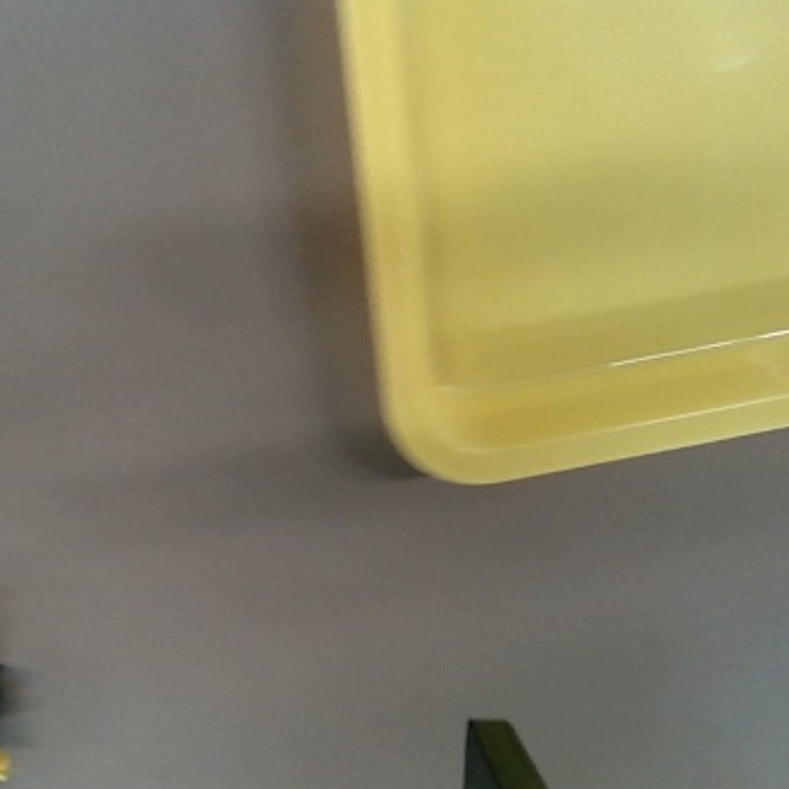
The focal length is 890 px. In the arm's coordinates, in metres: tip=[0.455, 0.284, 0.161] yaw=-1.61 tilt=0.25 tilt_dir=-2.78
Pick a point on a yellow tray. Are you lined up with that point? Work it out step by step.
Yellow tray: pixel (676, 110)
Going straight down, the gripper lands at: (193, 429)
Error right in the picture ≈ 0.168 m
Error up in the picture ≈ 0.110 m
Picture right, in the arm's axes = (cos(yaw), sin(yaw)) = (cos(-1.61), sin(-1.61)) = (-0.039, -0.999)
Picture up, in the arm's axes = (-sin(yaw), cos(yaw)) = (0.999, -0.039)
Move = error right × picture right + error up × picture up = 0.168 × (-0.039, -0.999) + 0.110 × (0.999, -0.039) = (0.103, -0.172) m
Goal = tip + move = (0.455, 0.284) + (0.103, -0.172) = (0.558, 0.112) m
Length of the move = √(0.103² + (-0.172)²) = 0.200 m
Lined up (within 0.02 m)? 0.200 ≥ 0.02, so no
